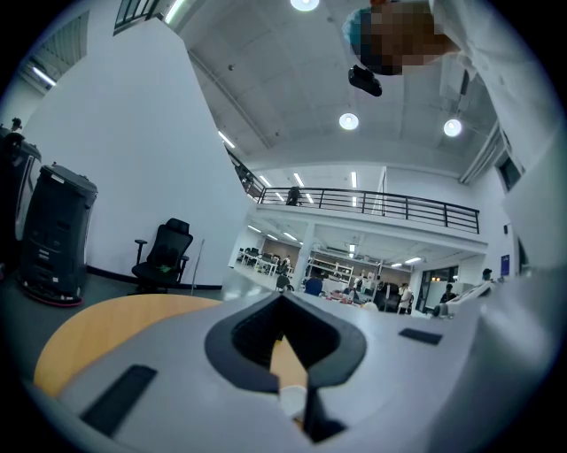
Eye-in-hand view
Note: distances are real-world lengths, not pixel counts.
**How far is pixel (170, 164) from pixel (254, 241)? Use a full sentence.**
The direct distance between pixel (170, 164) and pixel (254, 241) works out to 5.86 metres.

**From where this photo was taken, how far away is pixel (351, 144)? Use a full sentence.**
Relative to the camera, pixel (351, 144) sits at a depth of 3.57 metres.

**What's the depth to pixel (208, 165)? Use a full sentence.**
The estimated depth of pixel (208, 165) from the camera is 1.79 metres.

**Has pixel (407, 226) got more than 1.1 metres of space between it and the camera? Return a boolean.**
True

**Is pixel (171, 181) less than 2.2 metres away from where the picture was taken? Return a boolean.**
True

